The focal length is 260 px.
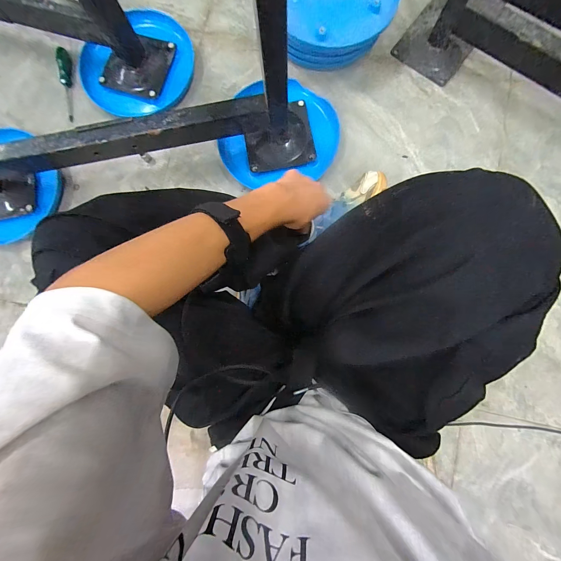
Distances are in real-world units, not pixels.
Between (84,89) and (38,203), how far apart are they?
31.2 cm

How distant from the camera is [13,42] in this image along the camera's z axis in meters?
0.693

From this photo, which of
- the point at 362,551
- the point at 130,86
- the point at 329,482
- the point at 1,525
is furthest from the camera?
the point at 130,86

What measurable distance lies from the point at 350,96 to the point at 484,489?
95.8cm

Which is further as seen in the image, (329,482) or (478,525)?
(478,525)

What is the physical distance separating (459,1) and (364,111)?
0.255 metres

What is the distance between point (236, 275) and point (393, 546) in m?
0.337

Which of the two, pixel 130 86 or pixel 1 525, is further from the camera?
pixel 130 86

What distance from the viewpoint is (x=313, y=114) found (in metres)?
0.627

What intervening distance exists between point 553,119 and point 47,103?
1297mm

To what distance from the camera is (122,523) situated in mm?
135

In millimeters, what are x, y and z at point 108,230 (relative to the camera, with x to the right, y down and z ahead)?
(-186, -53, 277)

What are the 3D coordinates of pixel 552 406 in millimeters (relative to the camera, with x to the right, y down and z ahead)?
(597, 277, 563)

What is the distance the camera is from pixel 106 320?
0.165m

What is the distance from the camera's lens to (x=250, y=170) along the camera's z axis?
62.3 cm

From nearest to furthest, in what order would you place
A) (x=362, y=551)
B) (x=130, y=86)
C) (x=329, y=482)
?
(x=362, y=551) → (x=329, y=482) → (x=130, y=86)

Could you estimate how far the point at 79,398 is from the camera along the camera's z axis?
0.432 feet

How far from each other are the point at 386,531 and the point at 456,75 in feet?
2.982

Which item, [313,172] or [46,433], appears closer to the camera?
[46,433]

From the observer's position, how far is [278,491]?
0.180 metres

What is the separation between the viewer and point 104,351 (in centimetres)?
15.0

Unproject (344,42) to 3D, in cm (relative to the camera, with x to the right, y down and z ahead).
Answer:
(14.9, -55.3, 59.7)

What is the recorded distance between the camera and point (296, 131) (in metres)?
0.622
